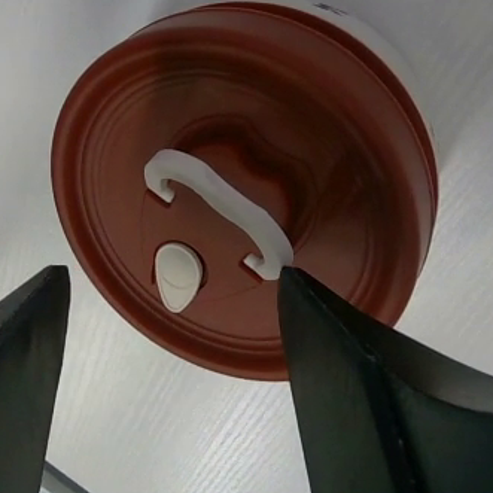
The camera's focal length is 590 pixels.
Are the gripper fingertips closer than 1.4 cm to the white curled handle at (170, 164)?
A. Yes
B. No
B

Where does the lid at (240, 142) sit laterally compared with the fingertips?
Right 1.8 cm

Please estimate how far the lid at (240, 142) lies ahead of the gripper tips along its pointing axis.
A. 17.7 cm
B. 2.9 cm
C. 5.3 cm
D. 9.7 cm
B

